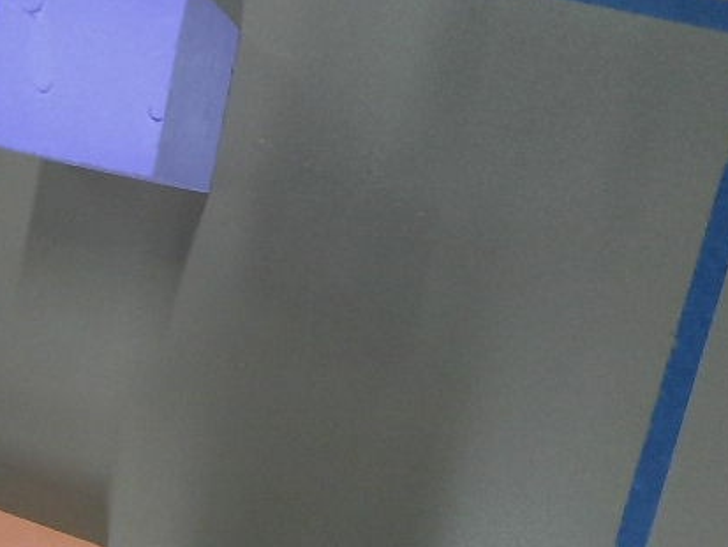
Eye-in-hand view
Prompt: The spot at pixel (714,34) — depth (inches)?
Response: 11.0 in

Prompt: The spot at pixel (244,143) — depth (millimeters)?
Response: 294 mm

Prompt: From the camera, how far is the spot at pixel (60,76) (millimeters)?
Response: 238 mm

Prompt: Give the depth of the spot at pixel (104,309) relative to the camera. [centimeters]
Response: 30.0 cm

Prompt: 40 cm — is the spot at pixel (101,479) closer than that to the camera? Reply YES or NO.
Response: YES

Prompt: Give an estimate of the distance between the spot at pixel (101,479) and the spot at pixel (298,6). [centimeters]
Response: 19.0 cm

